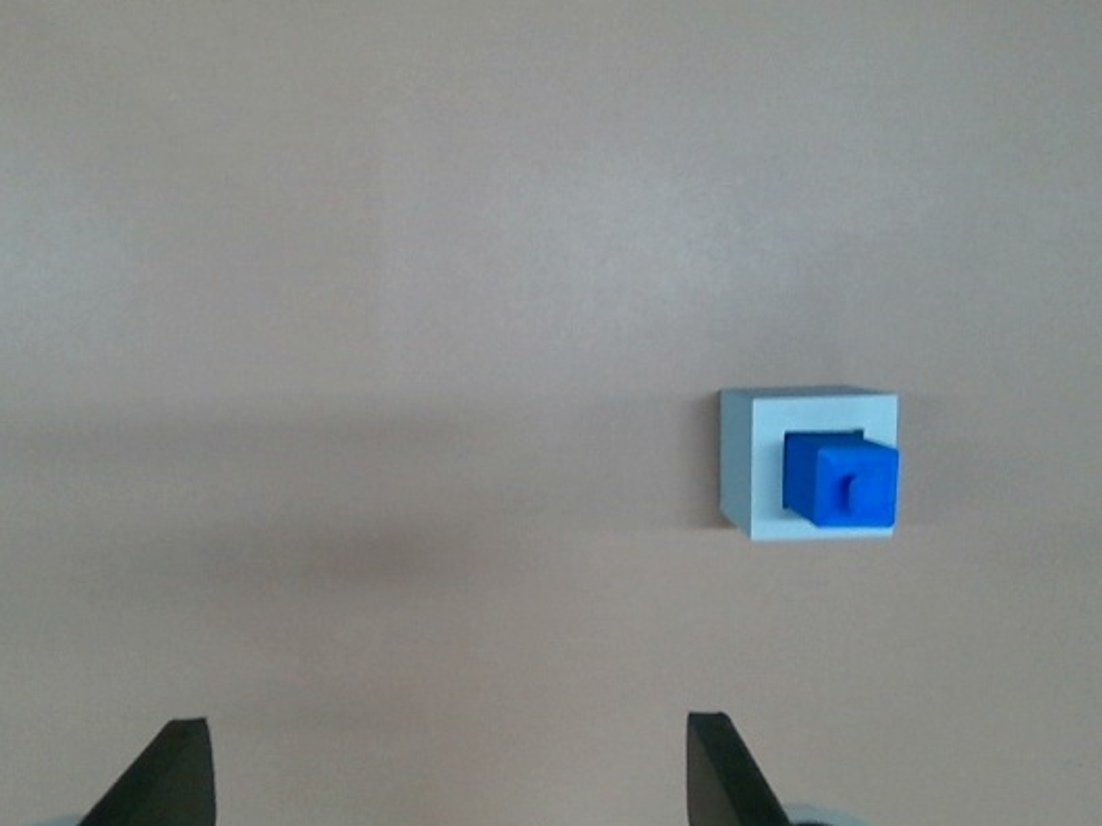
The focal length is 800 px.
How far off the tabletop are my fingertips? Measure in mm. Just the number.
428
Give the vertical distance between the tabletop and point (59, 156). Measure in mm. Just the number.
0
